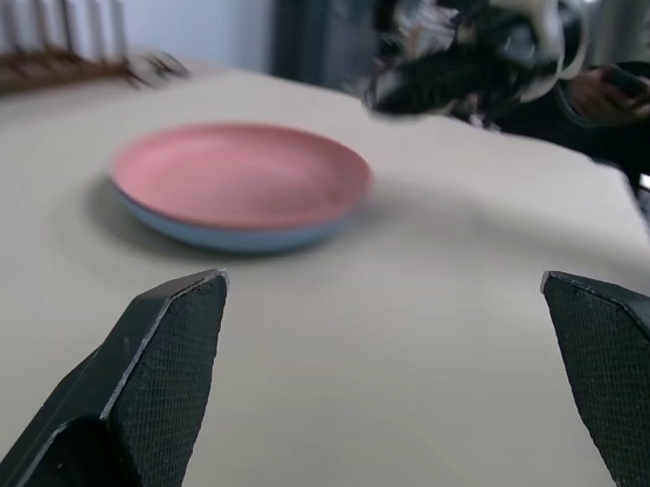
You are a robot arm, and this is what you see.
> Would you say the surface at (498, 12) sits under 20 in away from the camera? (Y/N)
Y
> How far is the surface at (195, 431) from me, looking through this camera? Measure in inches.
3.2 in
> When you look at this picture and think about how far things are from the camera, which would you say is nearer, the surface at (132, 444) or the surface at (490, 62)?
the surface at (132, 444)
> Which of the two, the surface at (161, 329) or the surface at (493, 78), is further from the camera?
the surface at (493, 78)
> If I drew a straight line from the surface at (161, 329) to the surface at (498, 12), how long would it be? Measure in inches.
11.0 in
> Let me check the distance from the surface at (182, 454) to the surface at (490, 62). Measure in inches.
10.7 in
